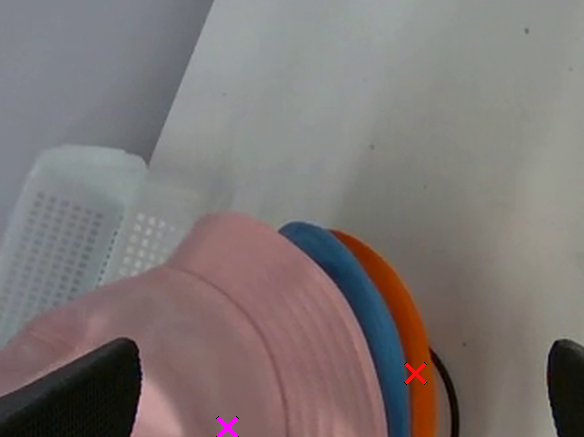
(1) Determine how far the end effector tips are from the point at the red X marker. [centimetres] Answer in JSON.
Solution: {"result_cm": 22.9}
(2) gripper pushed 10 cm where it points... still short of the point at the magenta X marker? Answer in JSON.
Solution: {"result": false}
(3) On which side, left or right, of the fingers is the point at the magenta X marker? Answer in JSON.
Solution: {"result": "left"}
